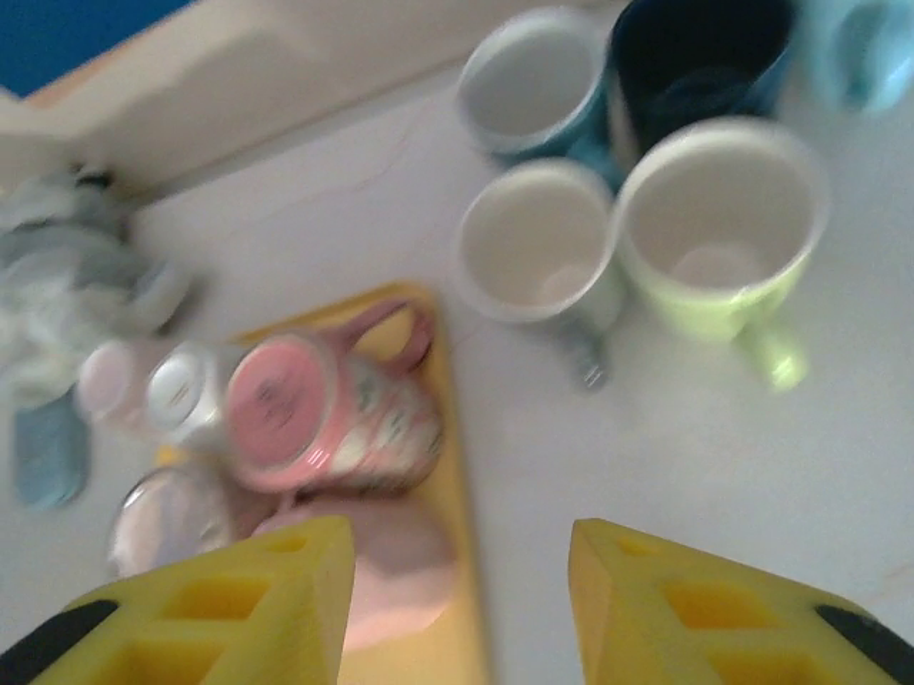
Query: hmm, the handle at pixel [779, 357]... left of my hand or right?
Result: right
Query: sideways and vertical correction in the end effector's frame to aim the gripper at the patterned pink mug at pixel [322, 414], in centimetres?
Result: 6.8 centimetres to the left and 8.3 centimetres down
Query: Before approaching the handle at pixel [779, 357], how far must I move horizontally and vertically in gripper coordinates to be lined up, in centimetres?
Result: 13.1 centimetres to the right and 3.6 centimetres down
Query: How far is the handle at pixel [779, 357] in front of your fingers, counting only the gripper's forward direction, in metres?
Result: 0.134 metres
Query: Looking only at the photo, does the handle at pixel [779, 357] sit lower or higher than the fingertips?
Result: higher
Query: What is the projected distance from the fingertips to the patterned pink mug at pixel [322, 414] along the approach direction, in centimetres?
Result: 16.0 centimetres
